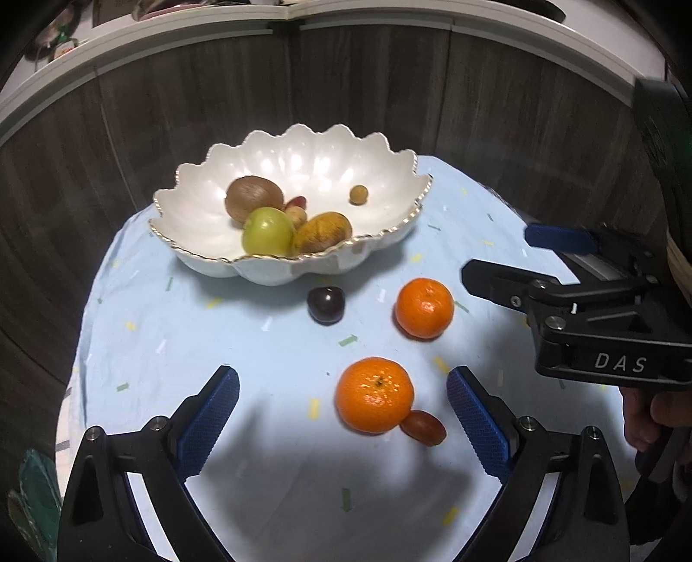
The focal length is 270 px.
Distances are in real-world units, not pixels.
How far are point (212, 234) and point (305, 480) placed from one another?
0.806 feet

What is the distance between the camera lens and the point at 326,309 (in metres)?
0.194

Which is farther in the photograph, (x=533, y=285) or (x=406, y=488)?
(x=406, y=488)

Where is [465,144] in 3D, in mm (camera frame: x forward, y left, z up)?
(396, -226, 277)

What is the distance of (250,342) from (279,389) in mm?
45

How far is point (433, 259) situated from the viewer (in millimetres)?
251

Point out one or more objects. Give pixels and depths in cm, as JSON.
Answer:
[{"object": "red grape", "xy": [423, 427], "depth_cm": 14.0}]

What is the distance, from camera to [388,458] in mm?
139

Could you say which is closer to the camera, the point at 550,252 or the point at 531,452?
the point at 531,452

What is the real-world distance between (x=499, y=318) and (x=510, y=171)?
1.125 feet

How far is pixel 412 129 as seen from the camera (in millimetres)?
437

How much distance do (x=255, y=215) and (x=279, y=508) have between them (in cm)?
21.7

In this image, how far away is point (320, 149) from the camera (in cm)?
33.0

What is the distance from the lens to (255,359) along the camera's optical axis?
182 mm

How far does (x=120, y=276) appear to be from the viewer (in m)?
0.224

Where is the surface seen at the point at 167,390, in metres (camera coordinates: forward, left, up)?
(0.158, 0.131, -0.072)

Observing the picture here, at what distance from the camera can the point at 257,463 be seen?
0.134 metres

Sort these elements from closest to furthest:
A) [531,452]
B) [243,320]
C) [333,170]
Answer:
[531,452] < [243,320] < [333,170]
